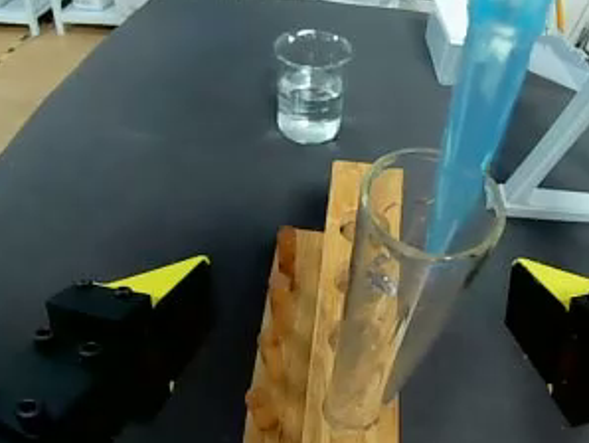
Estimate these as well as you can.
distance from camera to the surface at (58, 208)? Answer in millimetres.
314 millimetres
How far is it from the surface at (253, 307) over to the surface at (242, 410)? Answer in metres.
0.070 metres
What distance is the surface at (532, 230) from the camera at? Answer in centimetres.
30.2 centimetres
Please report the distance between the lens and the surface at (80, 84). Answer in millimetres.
421 millimetres
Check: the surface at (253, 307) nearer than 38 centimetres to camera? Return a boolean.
True
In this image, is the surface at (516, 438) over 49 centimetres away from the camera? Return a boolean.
False
